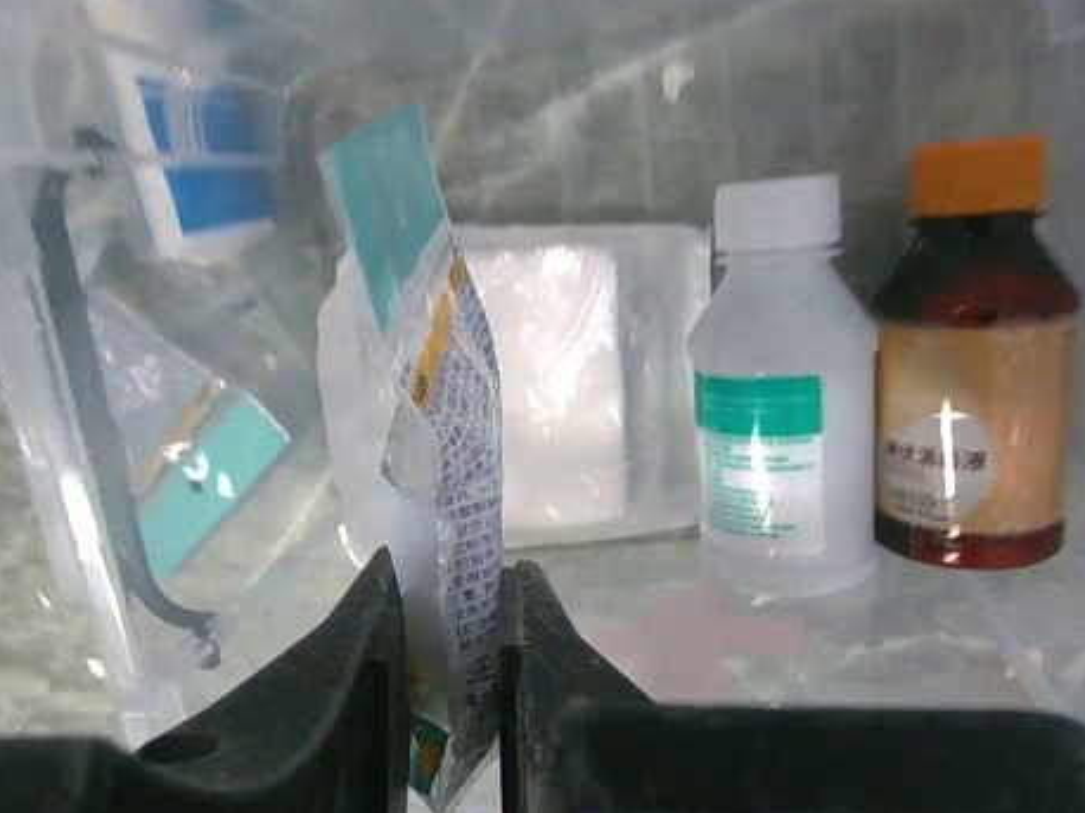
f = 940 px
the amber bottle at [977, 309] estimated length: 4 inches
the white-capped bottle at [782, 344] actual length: 4 inches
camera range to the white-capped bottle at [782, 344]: 8 inches
